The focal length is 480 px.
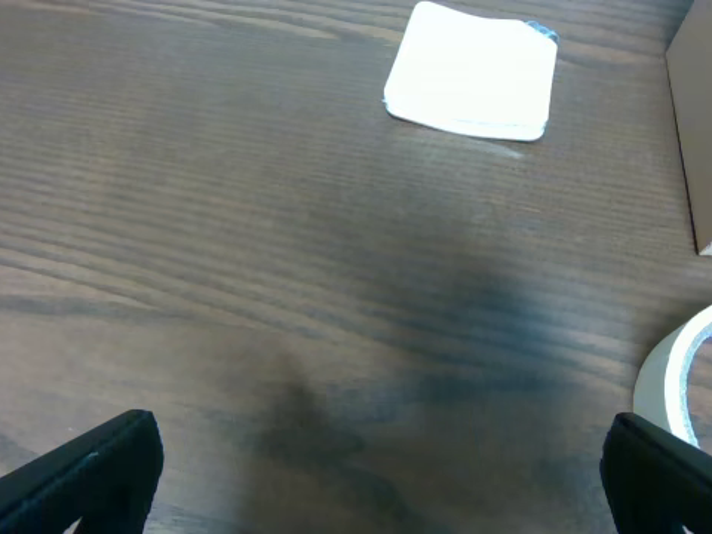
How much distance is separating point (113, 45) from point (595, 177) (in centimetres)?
27.5

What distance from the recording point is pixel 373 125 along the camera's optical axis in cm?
24.4

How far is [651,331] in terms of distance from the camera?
185mm

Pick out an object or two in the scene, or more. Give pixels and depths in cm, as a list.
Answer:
- white tape roll (671, 376): 15.1 cm

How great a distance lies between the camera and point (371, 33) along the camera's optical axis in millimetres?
279

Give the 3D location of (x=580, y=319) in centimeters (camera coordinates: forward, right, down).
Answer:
(18.9, 9.0, 2.1)

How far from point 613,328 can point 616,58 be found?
0.538 ft

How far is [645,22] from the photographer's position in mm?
274

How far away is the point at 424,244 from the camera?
0.688 feet

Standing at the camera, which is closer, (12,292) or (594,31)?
(12,292)

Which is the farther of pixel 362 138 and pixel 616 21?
pixel 616 21

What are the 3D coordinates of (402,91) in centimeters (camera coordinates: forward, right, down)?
(24.6, 2.4, -9.0)

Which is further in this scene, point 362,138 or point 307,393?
point 362,138

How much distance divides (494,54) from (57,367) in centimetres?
25.2

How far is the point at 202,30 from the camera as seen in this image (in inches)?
11.32

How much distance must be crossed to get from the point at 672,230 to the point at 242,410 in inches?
7.75

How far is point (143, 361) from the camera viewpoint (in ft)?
0.63

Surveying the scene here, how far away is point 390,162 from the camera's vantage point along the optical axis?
0.763ft
